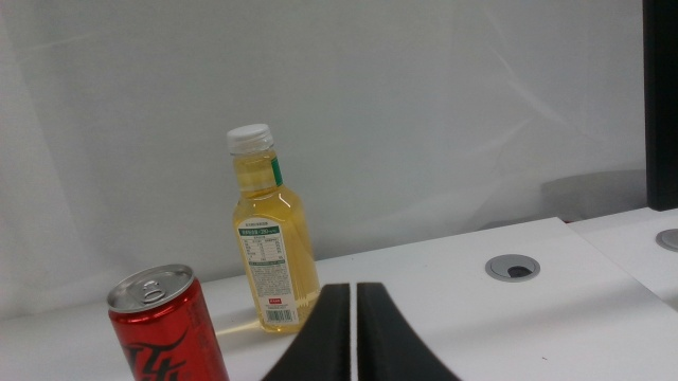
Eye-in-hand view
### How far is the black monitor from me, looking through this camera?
38.1 cm.

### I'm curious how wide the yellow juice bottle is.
6.8 cm.

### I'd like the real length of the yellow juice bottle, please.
20.5 cm.

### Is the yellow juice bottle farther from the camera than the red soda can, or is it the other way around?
The yellow juice bottle.

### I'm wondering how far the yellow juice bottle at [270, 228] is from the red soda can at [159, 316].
14.5 cm.

